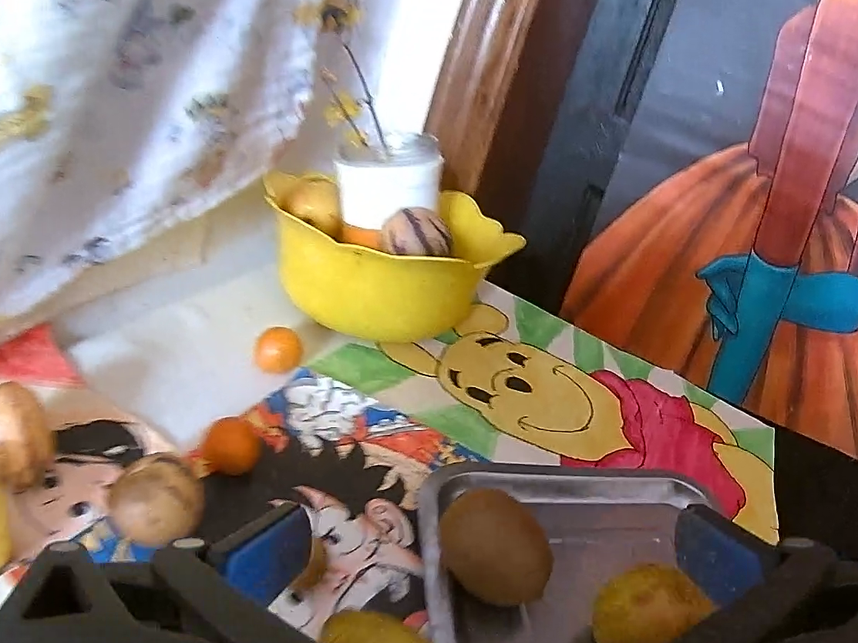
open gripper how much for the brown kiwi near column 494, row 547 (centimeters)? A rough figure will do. around 6 cm
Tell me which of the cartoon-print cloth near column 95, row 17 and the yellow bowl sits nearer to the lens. the cartoon-print cloth
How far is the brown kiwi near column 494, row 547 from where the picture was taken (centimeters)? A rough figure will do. around 26 cm
